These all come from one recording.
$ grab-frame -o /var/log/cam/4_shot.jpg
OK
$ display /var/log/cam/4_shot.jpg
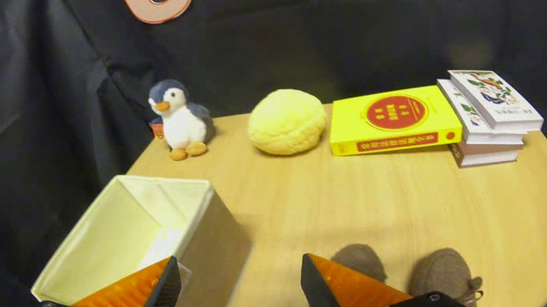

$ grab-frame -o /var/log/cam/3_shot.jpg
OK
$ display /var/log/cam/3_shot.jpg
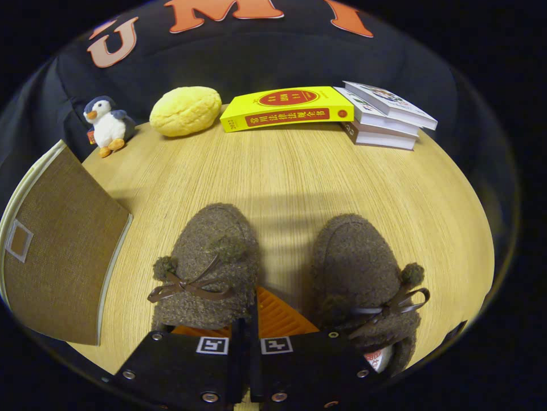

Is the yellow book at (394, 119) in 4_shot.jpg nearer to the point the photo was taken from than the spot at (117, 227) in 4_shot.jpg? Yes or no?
no

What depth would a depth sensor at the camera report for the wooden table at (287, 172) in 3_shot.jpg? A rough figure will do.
About 0.28 m from the camera.

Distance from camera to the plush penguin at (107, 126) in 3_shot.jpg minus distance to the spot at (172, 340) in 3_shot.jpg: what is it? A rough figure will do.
0.27 m.

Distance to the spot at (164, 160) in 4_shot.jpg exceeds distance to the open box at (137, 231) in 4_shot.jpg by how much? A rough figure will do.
Something like 0.26 m.

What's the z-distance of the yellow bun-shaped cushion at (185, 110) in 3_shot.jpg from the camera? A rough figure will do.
The yellow bun-shaped cushion at (185, 110) in 3_shot.jpg sits about 0.30 m away.

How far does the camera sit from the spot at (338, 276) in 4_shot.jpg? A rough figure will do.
Roughly 0.11 m from the viewpoint.

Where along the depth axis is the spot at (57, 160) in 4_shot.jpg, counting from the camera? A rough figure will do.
About 0.66 m from the camera.

